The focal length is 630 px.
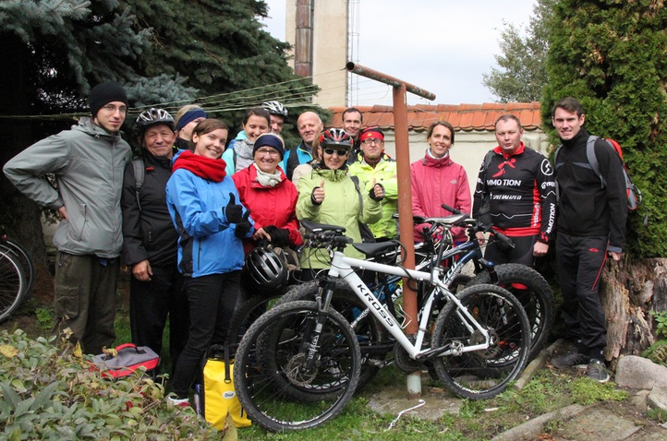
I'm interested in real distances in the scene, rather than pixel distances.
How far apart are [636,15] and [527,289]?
93.2 inches

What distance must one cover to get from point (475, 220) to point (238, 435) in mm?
2188

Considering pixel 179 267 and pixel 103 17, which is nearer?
pixel 179 267

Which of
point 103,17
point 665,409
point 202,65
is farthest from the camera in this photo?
point 202,65

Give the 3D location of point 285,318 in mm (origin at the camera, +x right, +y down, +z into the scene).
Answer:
(-291, 603, 3877)

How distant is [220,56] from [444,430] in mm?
4952

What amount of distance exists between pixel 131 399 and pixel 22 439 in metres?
0.58

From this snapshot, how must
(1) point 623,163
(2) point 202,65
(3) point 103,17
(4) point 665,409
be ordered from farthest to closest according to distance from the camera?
(2) point 202,65 → (3) point 103,17 → (1) point 623,163 → (4) point 665,409

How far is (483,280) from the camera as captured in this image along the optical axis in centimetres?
462

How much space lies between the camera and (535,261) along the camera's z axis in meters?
5.42

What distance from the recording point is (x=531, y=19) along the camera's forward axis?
2682 centimetres

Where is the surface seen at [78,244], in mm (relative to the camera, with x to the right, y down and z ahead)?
(-1627, 157, 4058)

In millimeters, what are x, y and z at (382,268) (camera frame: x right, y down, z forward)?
(324, 318, 4145)

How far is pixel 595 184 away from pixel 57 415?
3955 millimetres

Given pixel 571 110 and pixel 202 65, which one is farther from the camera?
pixel 202 65

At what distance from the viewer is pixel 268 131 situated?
5014mm

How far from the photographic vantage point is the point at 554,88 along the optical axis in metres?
5.47

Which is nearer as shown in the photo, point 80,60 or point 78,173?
point 78,173

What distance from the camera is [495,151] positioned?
5152mm

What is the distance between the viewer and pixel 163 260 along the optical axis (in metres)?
4.35

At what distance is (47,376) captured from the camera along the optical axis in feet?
8.30

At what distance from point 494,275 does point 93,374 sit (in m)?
2.89

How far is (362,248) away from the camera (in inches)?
160
